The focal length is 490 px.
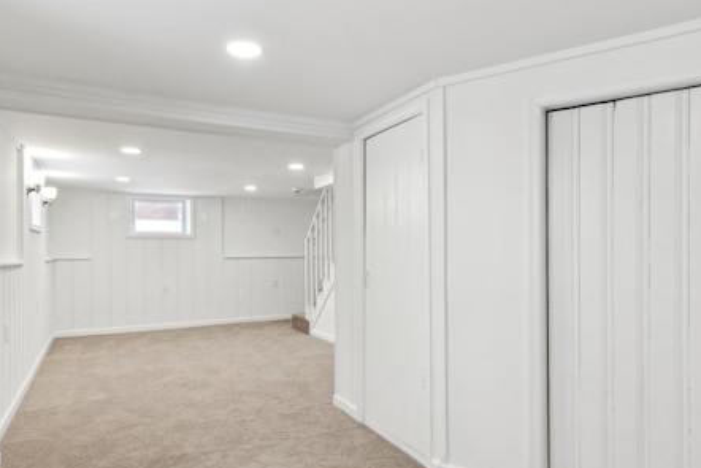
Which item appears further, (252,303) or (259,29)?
(252,303)

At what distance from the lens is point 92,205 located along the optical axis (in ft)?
23.9

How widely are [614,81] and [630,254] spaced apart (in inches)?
30.2

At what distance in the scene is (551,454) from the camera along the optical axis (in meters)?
2.35

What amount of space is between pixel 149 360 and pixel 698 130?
544cm

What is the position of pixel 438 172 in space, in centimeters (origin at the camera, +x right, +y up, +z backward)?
(49, 34, -273)

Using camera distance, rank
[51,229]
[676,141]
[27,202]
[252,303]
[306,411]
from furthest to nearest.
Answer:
[252,303] > [51,229] > [27,202] > [306,411] > [676,141]

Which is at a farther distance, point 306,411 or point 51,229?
point 51,229

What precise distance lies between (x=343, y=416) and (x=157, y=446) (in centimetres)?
128

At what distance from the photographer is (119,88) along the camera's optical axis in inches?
113

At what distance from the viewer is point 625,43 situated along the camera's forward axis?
6.90 feet

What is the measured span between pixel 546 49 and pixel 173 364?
4.78 meters

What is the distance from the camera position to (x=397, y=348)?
315 centimetres

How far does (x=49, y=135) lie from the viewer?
395cm

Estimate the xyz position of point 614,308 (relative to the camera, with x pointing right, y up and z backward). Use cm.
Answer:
(120, -34, -220)

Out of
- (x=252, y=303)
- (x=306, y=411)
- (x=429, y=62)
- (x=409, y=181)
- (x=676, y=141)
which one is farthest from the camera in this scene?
(x=252, y=303)

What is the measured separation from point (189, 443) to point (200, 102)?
2.17m

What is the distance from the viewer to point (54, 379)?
4.74 metres

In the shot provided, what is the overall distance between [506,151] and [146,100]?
6.88 feet

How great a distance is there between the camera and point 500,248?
247cm

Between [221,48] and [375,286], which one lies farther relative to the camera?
[375,286]

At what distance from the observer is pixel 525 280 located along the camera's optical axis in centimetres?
237

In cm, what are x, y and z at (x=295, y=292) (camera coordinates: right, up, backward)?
(-97, -105, -881)
